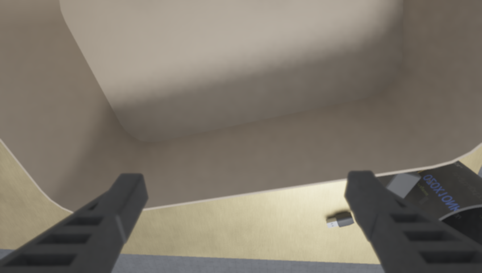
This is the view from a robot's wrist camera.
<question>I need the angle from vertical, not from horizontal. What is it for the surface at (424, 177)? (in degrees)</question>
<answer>About 2°</answer>
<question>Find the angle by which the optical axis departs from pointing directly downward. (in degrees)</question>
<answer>About 29°</answer>
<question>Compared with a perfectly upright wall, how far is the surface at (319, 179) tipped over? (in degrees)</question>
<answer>About 0°</answer>
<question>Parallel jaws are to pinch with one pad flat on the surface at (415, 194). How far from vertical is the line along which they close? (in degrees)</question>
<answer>About 89°</answer>
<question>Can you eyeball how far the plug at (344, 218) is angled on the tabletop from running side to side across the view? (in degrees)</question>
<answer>About 24°</answer>
